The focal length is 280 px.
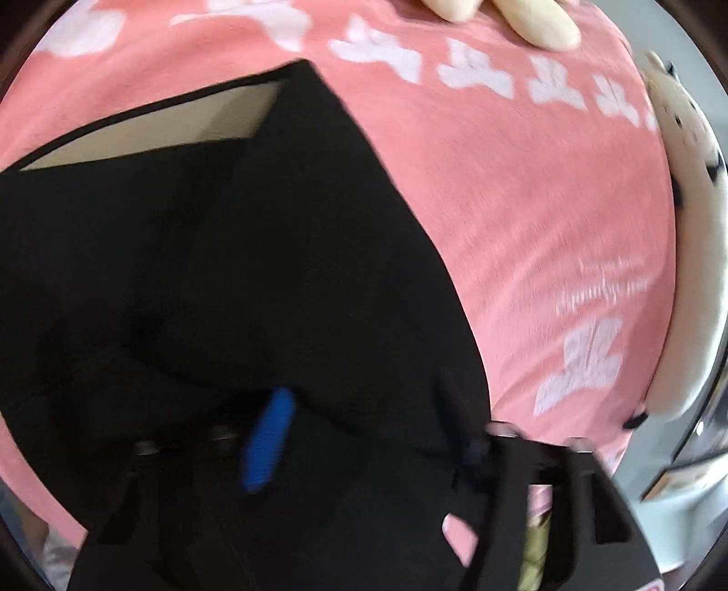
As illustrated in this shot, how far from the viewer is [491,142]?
11.10 inches

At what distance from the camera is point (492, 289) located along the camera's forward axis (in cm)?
34.1

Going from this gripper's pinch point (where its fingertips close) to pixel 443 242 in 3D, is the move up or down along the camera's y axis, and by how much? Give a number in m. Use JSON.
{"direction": "up", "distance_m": 0.095}

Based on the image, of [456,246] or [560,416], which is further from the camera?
[560,416]

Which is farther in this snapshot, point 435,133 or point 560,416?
point 560,416

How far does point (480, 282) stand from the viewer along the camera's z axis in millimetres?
323

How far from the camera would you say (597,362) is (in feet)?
1.55

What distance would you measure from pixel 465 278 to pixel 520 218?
0.425ft

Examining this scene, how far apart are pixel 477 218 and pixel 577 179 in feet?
0.72

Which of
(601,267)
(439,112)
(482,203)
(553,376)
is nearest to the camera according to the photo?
(439,112)

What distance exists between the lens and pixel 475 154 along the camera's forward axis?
28.0 cm

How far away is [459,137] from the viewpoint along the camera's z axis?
26.9 centimetres

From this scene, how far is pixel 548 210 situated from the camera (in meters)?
0.33

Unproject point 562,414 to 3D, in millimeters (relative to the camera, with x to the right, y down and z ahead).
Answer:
(476, 271, 522)

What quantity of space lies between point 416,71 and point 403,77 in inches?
1.11

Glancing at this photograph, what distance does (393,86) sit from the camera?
219mm

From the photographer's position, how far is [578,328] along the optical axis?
17.11 inches

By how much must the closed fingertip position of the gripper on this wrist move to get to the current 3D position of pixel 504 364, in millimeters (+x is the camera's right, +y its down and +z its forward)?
(231, 68, 291)

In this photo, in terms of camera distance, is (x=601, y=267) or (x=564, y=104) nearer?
(x=564, y=104)

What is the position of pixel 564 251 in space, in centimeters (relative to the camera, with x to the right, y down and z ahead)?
(31.4, -8.2, 36.0)

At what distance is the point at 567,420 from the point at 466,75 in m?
0.75

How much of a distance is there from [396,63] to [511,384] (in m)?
0.53

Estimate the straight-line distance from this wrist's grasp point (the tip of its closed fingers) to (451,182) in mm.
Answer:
237

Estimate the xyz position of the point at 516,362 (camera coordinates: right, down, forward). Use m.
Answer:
(0.263, 0.104, 0.434)

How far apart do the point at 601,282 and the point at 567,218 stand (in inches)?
6.41

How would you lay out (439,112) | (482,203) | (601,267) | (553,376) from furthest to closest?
(553,376) → (601,267) → (482,203) → (439,112)
